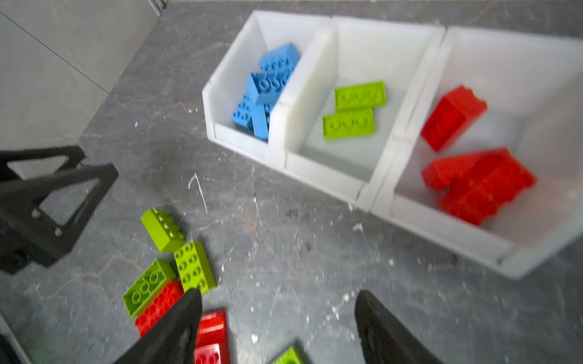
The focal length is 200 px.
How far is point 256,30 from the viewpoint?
0.299 m

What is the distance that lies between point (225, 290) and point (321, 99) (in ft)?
0.881

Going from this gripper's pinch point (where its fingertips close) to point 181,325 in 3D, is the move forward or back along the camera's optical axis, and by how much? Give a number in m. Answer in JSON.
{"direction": "back", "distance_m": 0.020}

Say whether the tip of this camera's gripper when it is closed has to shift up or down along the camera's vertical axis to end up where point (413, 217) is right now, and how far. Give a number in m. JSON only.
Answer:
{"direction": "up", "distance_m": 0.019}

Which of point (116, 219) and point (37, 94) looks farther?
point (37, 94)

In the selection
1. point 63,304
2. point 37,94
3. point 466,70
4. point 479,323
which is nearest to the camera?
point 479,323

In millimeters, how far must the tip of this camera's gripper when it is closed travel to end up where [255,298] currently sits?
174

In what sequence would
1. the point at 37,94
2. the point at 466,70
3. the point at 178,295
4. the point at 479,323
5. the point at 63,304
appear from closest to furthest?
the point at 479,323 < the point at 466,70 < the point at 178,295 < the point at 63,304 < the point at 37,94

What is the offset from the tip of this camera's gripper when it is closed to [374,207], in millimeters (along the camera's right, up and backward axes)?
(99, 26, -113)

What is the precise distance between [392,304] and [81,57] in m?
0.761

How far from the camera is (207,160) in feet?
1.096

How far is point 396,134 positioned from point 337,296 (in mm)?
167

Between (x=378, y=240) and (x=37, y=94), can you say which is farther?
(x=37, y=94)

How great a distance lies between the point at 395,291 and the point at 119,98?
61.6 centimetres

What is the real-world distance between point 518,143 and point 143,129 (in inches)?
22.05

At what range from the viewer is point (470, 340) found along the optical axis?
7.25 inches

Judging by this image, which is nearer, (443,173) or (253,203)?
(443,173)

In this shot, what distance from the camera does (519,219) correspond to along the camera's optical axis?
0.175m

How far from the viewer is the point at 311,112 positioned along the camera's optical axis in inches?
10.53

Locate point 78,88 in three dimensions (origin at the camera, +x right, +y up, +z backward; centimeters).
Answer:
(-48.8, 21.5, -49.8)

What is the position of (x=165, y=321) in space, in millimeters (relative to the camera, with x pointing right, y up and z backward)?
(-39, -46, -71)

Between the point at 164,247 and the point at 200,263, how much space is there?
0.054 metres

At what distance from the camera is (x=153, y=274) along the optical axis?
10.67 inches

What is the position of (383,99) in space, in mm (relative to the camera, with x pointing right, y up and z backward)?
(136, 100, -265)

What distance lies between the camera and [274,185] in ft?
0.937

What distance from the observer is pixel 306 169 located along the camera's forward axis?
236 millimetres

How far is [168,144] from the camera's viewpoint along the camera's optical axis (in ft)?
1.220
